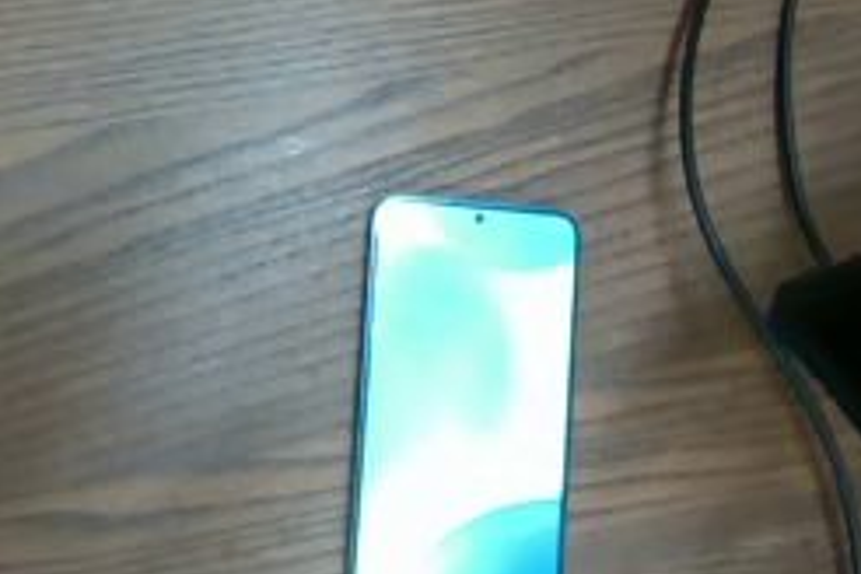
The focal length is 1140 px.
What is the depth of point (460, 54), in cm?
41.3
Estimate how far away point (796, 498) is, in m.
0.422
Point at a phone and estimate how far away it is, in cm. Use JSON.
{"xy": [477, 260], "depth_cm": 40.0}
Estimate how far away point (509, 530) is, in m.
0.394
